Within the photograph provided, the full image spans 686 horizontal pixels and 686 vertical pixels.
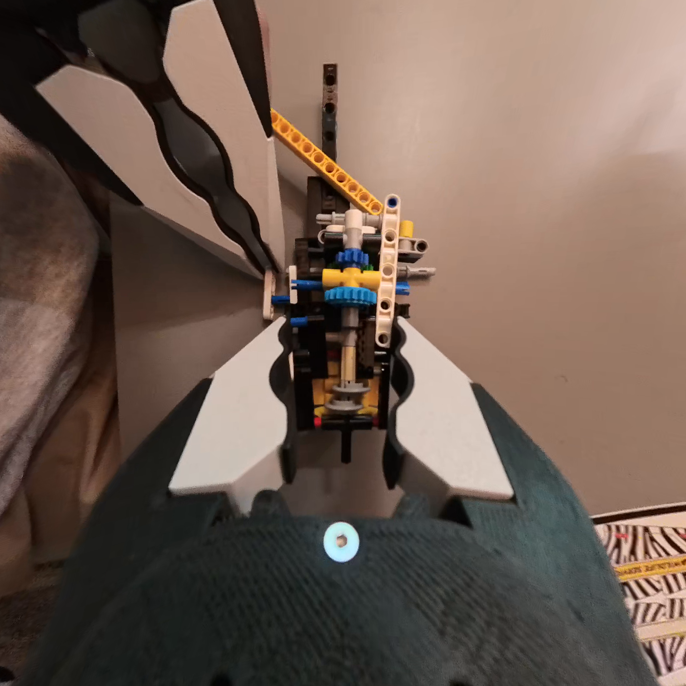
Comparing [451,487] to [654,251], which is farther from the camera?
[654,251]

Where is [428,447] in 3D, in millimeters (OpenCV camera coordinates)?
(21, 26, 71)

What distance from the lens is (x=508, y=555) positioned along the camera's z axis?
0.048 metres

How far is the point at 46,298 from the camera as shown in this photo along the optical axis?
0.153m

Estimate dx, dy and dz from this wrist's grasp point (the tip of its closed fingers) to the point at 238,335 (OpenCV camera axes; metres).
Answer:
(-0.062, 0.010, 0.019)

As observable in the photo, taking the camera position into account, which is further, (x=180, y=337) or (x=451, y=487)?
(x=180, y=337)

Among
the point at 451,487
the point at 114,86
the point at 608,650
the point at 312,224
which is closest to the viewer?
the point at 608,650

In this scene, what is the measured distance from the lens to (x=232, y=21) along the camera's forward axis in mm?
98

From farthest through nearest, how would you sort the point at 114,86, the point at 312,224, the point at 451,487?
1. the point at 312,224
2. the point at 114,86
3. the point at 451,487

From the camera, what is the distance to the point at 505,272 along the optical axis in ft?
0.580

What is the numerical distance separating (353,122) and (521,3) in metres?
0.133

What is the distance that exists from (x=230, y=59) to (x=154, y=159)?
4.6 centimetres

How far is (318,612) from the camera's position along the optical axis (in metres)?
0.042

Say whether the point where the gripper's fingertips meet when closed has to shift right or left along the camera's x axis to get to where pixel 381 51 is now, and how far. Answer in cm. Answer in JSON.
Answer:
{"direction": "right", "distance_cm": 2.4}

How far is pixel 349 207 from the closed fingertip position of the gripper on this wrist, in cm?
6.3

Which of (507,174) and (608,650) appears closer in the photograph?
(608,650)

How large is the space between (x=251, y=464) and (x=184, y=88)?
0.426ft

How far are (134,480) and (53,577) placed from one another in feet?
0.831

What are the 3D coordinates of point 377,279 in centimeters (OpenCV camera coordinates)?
(1.4, -2.7, 12.1)

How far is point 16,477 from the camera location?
0.164 m

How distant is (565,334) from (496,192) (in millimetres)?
97

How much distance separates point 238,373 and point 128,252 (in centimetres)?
13.8

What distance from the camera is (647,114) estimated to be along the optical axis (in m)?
0.182

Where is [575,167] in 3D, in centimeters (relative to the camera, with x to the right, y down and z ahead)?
(14.5, -11.0, 18.0)

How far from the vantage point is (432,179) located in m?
0.178

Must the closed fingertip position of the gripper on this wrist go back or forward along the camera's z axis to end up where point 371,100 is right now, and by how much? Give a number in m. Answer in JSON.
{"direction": "forward", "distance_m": 0.026}

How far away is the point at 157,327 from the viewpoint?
6.72 inches
